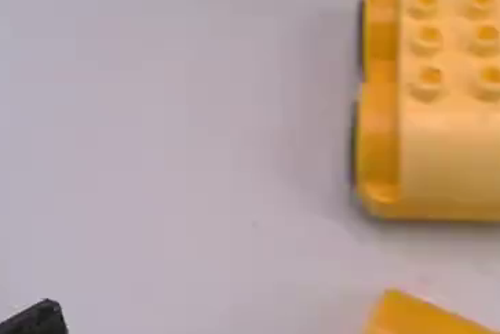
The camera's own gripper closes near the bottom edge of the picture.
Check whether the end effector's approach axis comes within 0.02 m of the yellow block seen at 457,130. no
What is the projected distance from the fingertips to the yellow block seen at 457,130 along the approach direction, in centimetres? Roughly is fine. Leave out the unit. 5
